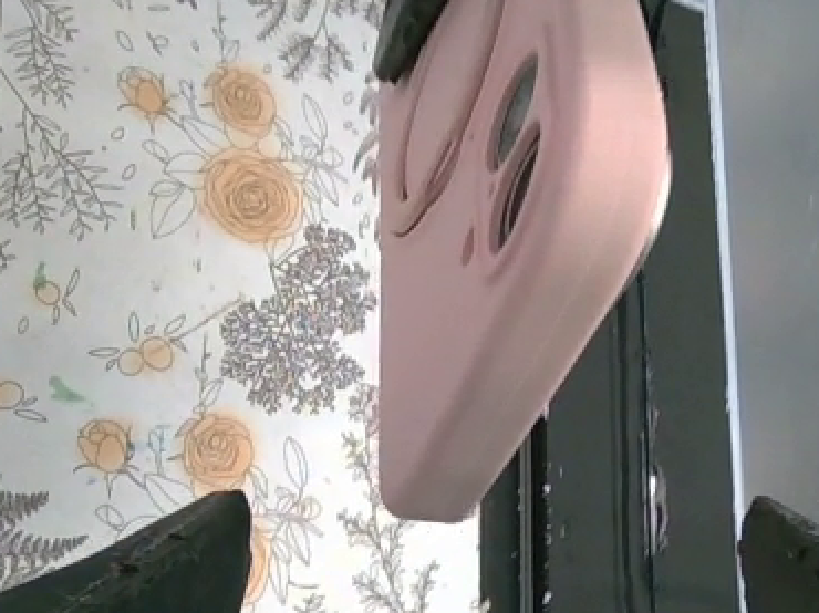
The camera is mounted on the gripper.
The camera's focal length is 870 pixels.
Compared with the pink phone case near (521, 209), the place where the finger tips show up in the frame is lower.
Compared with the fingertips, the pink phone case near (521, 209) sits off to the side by 0.4cm right.
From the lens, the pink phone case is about 10.4cm away.
